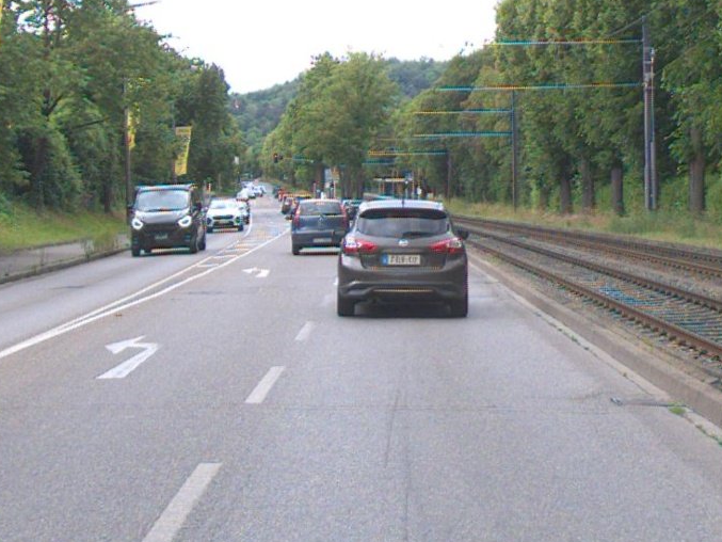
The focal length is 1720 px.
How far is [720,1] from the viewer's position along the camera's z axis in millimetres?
51153

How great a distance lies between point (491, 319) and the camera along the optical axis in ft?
73.5

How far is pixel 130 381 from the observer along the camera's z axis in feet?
47.9

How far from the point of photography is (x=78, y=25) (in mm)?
72088

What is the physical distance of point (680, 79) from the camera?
65848mm

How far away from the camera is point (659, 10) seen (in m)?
64.8

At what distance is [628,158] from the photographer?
73.8 metres

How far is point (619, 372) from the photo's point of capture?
50.5ft

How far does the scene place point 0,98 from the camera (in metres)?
42.5

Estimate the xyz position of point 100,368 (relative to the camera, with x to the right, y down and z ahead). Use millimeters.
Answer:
(-2388, 849, 15962)
